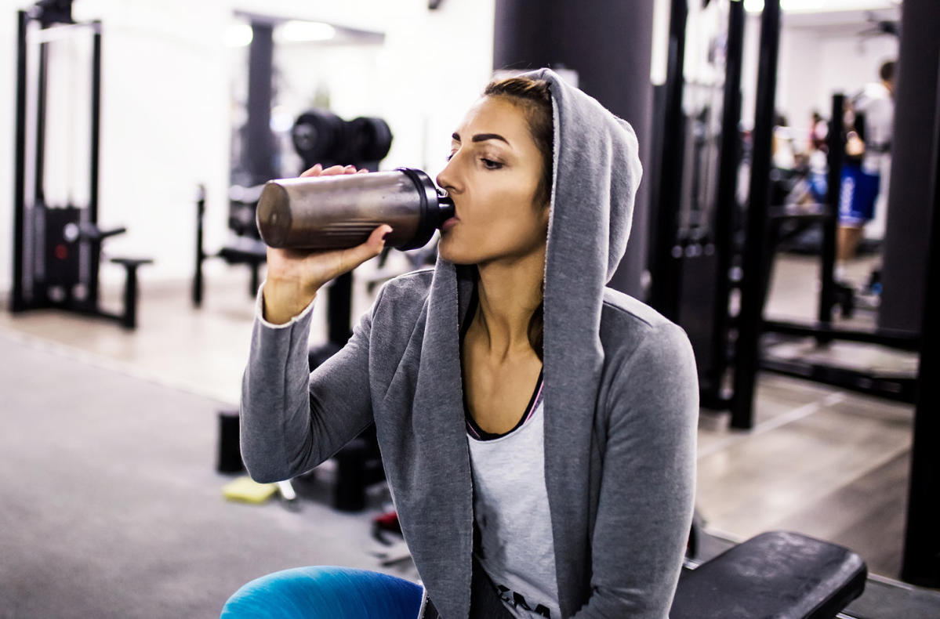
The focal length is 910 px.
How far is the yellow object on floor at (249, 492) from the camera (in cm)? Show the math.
Edges: (224, 486), (275, 494)
Real size ≈ 17.2 cm
Size in pixels = √((275 − 224)² + (494 − 486)²) = 52 px
Depth = focal length × real size ÷ size in pixels = 910 × 17.2 ÷ 52 = 301.0 cm
